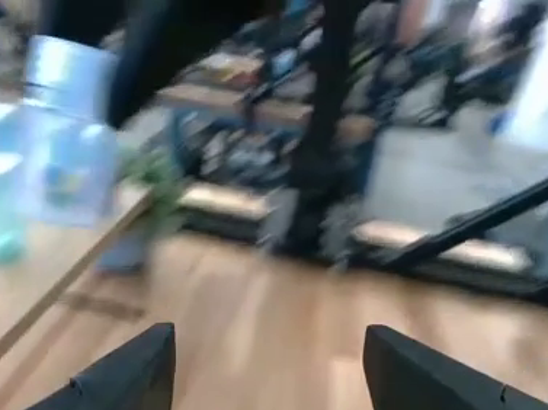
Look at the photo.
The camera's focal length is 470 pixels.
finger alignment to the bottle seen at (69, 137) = Left by 7 cm, then up by 4 cm.
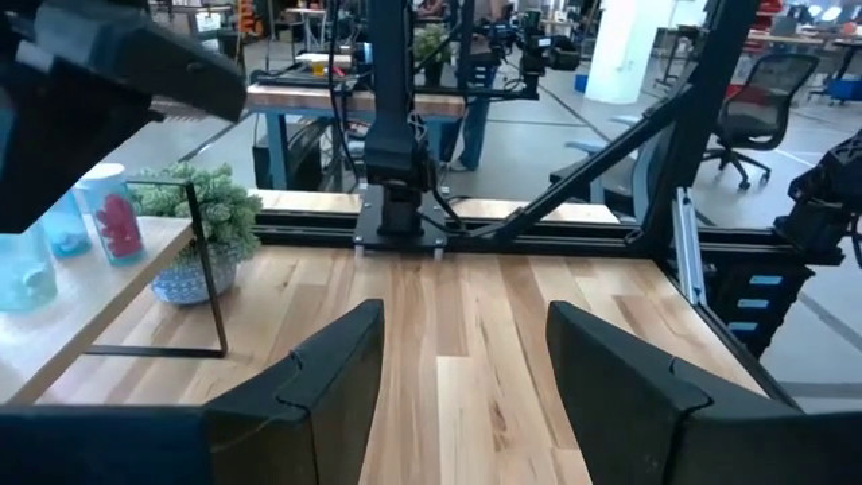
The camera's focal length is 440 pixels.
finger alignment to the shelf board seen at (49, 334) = Left by 21 cm, then down by 7 cm.
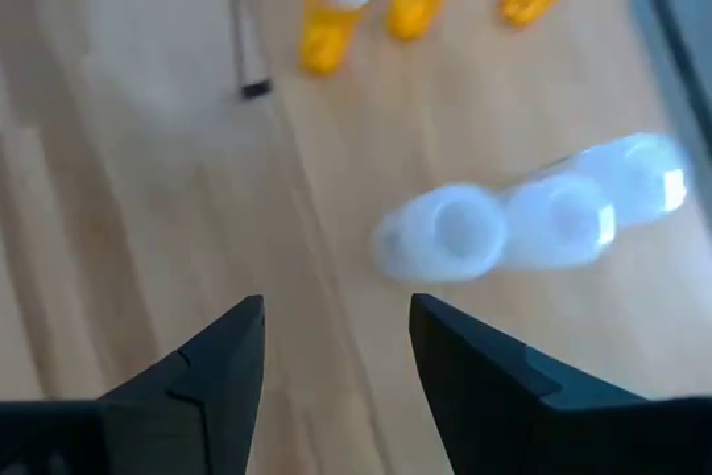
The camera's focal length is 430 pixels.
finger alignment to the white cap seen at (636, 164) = Right by 11 cm, then up by 3 cm.
